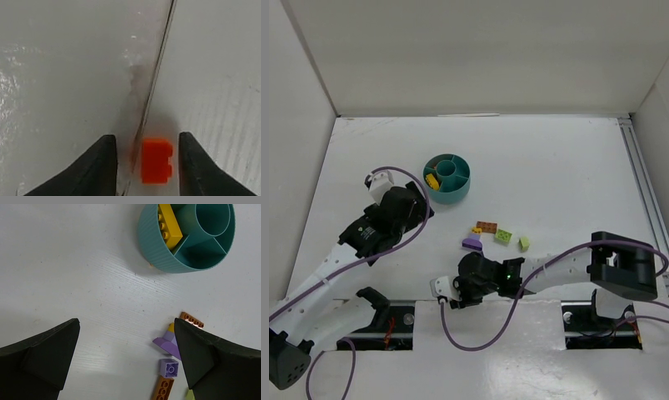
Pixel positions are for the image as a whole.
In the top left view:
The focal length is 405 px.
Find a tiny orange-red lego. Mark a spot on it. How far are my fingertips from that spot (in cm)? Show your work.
Where the fingertips would meet: at (148, 143), depth ≈ 14.9 cm
Tiny orange-red lego: at (156, 160), depth ≈ 15.1 cm
Ahead = object depth - fingertip depth = 15.1 - 14.9 = 0.2 cm
Right of the fingertips ≈ 0.3 cm
Down from the fingertips ≈ 0.7 cm
Total distance = √(ahead² + right² + down²) = √(0.2² + 0.3² + 0.7²) = 0.8 cm
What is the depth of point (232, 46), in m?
0.157
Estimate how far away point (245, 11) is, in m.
0.157
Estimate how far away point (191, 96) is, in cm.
15.7
